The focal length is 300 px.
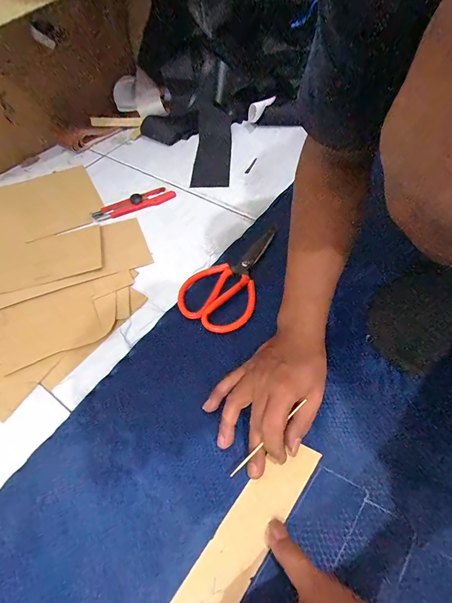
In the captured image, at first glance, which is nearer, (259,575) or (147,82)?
(259,575)

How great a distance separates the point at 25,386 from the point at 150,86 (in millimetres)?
781

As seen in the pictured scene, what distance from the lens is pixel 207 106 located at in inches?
28.98

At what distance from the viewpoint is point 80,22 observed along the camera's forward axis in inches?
20.65

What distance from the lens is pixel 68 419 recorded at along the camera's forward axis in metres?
0.35

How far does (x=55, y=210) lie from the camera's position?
749 mm

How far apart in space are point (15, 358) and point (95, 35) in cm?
63.2

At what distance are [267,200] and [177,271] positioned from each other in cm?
22.1

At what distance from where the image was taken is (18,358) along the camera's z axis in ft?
1.30

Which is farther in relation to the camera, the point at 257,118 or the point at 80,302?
the point at 257,118

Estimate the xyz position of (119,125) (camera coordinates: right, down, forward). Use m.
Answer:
(-0.252, -0.417, 0.719)

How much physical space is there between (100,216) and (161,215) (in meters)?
0.11

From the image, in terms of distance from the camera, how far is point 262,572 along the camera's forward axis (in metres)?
0.27

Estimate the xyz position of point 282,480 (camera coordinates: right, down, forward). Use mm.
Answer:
(57, 182, 308)

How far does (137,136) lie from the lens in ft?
2.29

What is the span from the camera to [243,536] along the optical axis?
28.3cm

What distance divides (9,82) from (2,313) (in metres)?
0.45

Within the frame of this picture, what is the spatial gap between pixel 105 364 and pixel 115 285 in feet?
0.41

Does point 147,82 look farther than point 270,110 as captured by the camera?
Yes

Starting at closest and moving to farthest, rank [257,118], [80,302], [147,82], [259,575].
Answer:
[259,575]
[80,302]
[257,118]
[147,82]

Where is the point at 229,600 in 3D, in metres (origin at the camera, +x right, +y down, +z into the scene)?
(0.003, 0.255, 0.259)

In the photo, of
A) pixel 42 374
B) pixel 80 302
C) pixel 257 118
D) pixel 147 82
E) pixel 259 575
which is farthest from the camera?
pixel 147 82

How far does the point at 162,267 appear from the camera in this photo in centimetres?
48.2
